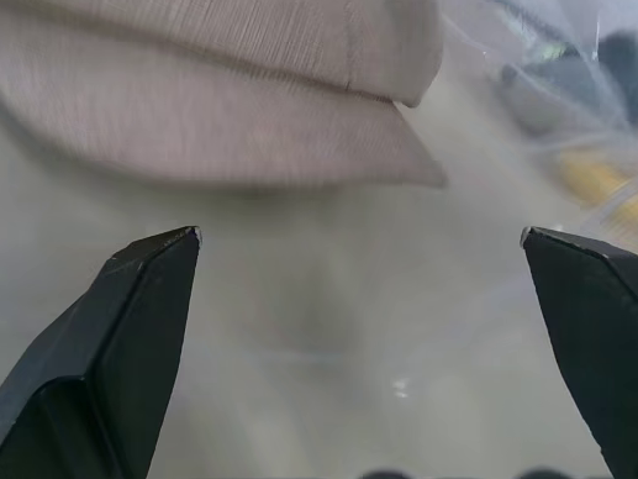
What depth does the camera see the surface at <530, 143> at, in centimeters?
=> 34.0 cm
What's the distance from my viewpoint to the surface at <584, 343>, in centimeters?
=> 8.1 cm
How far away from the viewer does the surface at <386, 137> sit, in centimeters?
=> 17.6 cm
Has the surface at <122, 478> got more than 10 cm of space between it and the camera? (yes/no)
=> no
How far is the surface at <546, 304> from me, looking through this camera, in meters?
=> 0.096 m
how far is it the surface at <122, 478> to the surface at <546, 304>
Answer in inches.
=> 3.2 in
